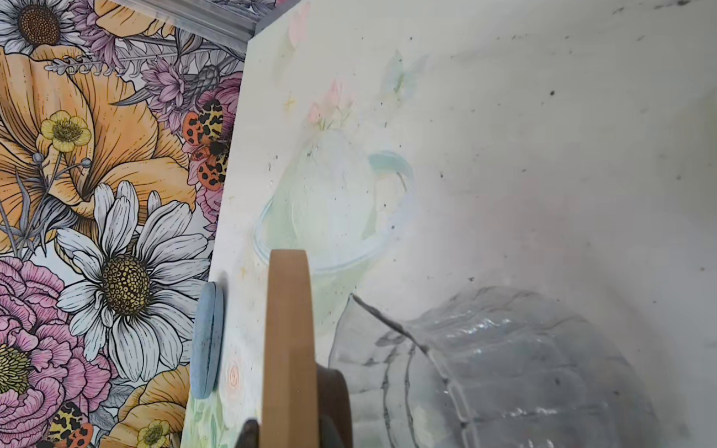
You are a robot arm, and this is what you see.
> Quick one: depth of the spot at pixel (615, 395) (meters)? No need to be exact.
0.18 m
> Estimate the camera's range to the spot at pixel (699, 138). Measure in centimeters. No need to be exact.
17 cm
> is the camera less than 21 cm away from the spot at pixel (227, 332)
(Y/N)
N
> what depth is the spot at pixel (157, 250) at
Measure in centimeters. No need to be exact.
61 cm
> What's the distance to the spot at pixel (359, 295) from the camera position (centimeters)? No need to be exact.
31 cm
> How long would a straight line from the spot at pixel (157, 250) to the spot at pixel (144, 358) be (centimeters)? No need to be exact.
19 cm
